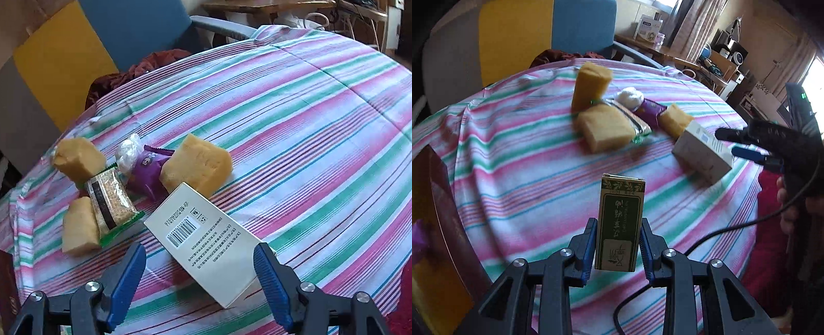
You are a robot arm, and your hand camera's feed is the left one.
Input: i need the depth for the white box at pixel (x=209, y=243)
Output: ~136 millimetres
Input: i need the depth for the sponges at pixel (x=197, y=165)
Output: ~208 millimetres
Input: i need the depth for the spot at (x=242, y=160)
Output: ~235 millimetres
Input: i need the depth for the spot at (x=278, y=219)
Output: ~182 millimetres
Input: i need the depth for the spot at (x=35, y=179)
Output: ~341 millimetres
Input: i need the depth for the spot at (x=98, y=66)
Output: ~692 millimetres
